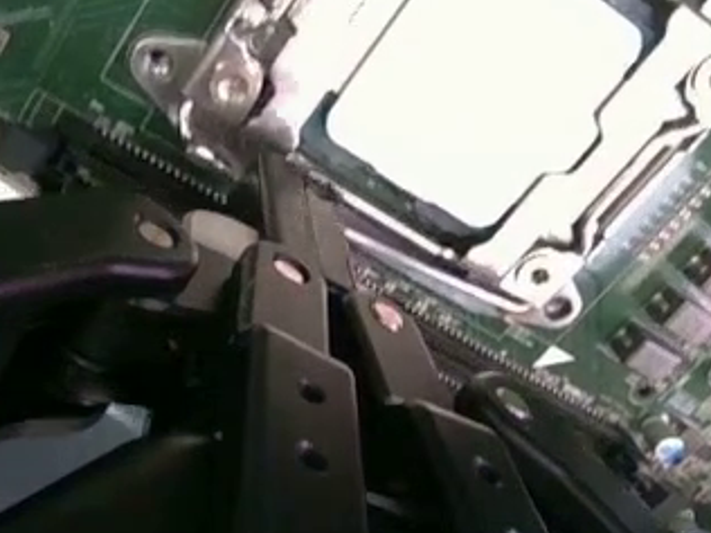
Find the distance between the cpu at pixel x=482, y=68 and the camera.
I'd estimate 15.5 cm.
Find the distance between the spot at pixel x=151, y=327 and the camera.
I'd estimate 10.6 cm.
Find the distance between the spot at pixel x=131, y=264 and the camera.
I'd estimate 10.1 cm.
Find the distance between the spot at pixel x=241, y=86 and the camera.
I'd estimate 15.2 cm.
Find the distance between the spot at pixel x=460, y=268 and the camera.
I'd estimate 18.0 cm.
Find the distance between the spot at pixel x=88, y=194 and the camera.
I'd estimate 10.8 cm.
